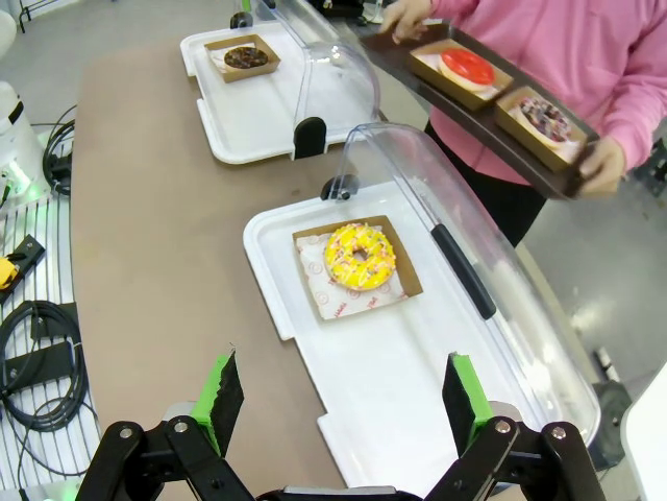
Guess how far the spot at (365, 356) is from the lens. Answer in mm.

Roughly 458 mm from the viewpoint.

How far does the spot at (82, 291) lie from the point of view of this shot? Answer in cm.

That's 43.8 cm.

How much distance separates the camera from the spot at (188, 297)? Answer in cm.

That's 46.4 cm.

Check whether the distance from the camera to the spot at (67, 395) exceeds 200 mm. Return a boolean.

True

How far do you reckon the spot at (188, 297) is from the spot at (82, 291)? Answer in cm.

roughly 15.9 cm

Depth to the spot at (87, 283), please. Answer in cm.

44.6 cm, roughly.

